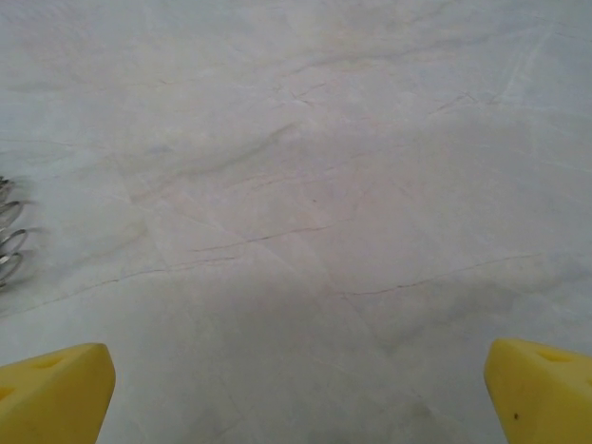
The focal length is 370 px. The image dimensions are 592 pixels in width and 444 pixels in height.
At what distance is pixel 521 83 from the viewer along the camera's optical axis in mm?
217

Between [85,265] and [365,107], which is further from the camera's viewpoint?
[365,107]

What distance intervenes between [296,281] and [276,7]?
0.743 ft

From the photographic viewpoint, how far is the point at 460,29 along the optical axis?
0.820 feet

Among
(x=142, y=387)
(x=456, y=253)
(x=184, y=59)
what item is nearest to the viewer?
(x=142, y=387)

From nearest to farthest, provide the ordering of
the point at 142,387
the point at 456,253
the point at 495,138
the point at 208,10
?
the point at 142,387 < the point at 456,253 < the point at 495,138 < the point at 208,10

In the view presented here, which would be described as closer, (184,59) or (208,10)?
(184,59)

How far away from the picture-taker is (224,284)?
0.156 meters

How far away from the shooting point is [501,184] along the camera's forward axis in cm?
17.7

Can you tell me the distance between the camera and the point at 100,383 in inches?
3.50

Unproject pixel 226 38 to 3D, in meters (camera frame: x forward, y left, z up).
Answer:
(0.261, 0.049, 0.129)

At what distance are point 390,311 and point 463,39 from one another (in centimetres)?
19.7

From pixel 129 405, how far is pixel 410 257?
12.2cm

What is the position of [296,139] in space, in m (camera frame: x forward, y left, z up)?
(0.201, 0.000, 0.044)

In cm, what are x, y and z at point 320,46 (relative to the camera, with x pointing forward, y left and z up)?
(24.8, -1.7, 11.7)

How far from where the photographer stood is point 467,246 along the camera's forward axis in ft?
0.524

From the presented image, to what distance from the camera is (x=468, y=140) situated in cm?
19.4

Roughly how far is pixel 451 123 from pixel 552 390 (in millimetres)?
160

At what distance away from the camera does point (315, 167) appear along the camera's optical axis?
0.189 m

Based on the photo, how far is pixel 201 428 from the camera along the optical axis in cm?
12.7

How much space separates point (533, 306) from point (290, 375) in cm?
9.7

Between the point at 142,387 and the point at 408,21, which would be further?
the point at 408,21

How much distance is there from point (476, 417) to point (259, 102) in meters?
0.185
